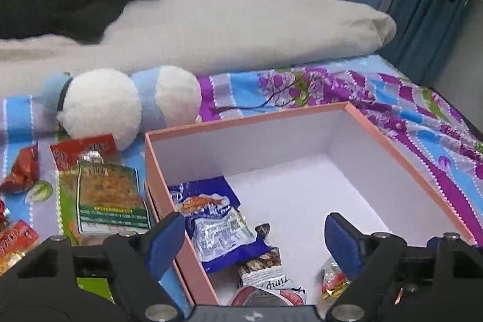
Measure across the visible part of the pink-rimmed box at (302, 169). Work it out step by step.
Physical span ≈ 24.2 cm
Edge pixels: (293, 109), (319, 273)
Apparent span = √((319 - 293)² + (273 - 109)²) = 166 px
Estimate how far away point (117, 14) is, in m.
0.70
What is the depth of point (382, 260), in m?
0.08
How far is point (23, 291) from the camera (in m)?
0.06
